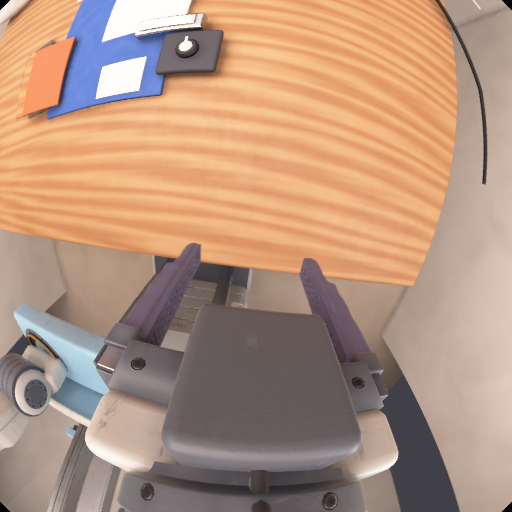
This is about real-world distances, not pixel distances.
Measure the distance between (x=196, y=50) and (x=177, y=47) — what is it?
4.1 centimetres

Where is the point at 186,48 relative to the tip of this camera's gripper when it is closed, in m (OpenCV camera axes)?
(-0.129, -0.398, 0.085)

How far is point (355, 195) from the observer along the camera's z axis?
16.79 inches

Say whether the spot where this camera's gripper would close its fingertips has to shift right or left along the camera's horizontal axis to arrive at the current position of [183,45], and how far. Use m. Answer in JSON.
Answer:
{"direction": "left", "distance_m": 0.135}

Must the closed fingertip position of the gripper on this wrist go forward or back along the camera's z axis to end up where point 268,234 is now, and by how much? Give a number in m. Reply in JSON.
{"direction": "forward", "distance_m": 0.298}

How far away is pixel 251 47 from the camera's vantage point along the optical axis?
0.957 feet

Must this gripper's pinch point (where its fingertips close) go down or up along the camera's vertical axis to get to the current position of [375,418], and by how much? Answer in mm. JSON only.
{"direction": "down", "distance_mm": 42}

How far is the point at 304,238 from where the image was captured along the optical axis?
470 mm

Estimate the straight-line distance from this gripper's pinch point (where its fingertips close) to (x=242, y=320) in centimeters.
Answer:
12.4

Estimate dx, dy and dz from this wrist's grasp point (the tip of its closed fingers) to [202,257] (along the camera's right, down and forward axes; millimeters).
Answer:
(-122, 0, 321)

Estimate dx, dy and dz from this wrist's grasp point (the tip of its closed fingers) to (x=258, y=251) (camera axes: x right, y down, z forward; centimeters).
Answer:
(0.9, -1.3, 31.5)

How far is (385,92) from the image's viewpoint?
0.32 m

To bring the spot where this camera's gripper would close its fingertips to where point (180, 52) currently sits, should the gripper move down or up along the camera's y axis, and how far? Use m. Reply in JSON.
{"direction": "up", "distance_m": 0.395}

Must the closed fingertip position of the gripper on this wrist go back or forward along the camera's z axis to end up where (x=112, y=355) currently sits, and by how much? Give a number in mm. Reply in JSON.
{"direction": "back", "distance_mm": 111}

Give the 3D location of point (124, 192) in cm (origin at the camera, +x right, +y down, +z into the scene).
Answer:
(-30.8, -14.9, 42.1)

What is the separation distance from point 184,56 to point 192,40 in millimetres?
40

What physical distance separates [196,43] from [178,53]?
0.131 ft

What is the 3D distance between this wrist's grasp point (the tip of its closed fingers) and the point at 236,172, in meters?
0.30

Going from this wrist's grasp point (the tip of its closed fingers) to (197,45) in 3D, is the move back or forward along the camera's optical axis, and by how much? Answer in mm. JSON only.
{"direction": "forward", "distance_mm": 88}

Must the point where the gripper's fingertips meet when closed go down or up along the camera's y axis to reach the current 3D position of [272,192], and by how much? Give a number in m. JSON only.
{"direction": "up", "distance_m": 0.135}
